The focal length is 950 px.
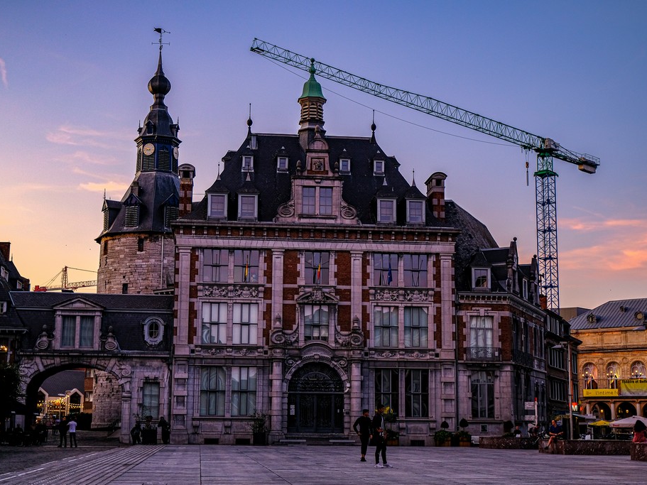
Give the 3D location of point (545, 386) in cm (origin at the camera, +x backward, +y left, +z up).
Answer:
(-7688, -1801, -1168)

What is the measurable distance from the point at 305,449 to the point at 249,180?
855 inches

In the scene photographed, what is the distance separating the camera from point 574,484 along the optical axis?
2389cm

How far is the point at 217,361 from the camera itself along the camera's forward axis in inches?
2430

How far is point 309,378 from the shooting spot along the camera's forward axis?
204 feet

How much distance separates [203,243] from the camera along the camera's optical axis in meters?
62.6

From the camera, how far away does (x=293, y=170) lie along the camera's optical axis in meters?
66.9

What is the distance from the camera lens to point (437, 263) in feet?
212

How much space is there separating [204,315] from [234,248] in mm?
4812

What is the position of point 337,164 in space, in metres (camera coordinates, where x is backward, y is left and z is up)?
(-65.44, -0.98, 5.39)

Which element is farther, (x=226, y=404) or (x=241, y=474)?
(x=226, y=404)

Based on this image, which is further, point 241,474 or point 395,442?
point 395,442

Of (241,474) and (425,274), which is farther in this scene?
(425,274)

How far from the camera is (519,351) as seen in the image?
6794 cm

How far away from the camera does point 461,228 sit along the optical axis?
71.3 meters

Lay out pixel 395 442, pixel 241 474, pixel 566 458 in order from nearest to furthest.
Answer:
pixel 241 474 → pixel 566 458 → pixel 395 442

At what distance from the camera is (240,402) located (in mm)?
61561

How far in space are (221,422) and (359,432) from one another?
2690 centimetres

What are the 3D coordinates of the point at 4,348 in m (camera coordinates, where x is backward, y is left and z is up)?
(-60.74, 20.41, -6.77)

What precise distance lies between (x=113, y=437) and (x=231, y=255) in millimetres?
17781

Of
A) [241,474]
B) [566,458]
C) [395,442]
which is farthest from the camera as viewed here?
[395,442]

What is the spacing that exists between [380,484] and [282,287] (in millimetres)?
39622

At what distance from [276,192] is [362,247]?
7.18m
